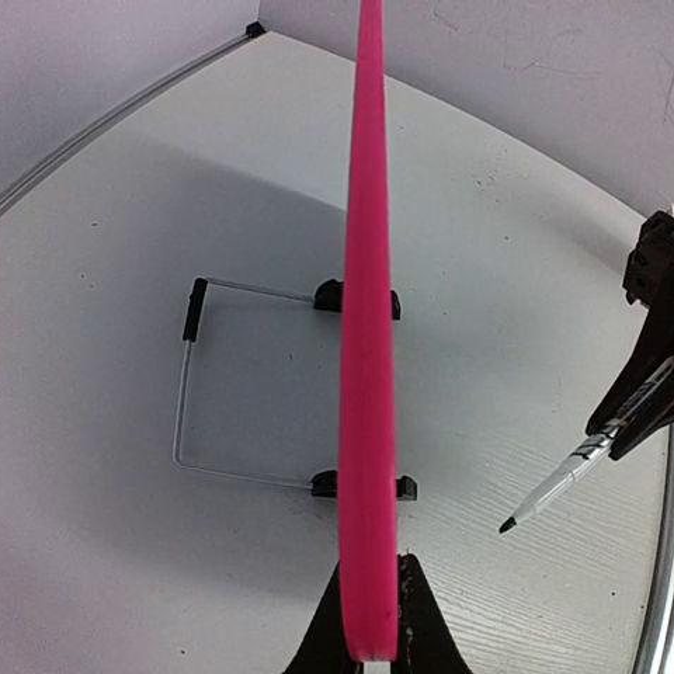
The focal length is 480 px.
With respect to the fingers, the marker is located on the right.
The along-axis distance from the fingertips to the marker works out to eight centimetres.
